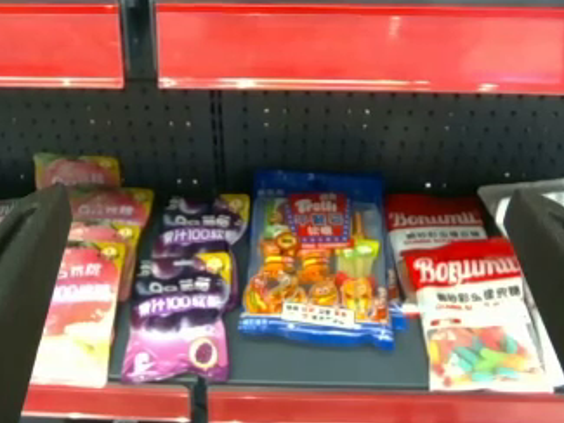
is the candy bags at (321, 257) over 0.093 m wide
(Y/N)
Y.

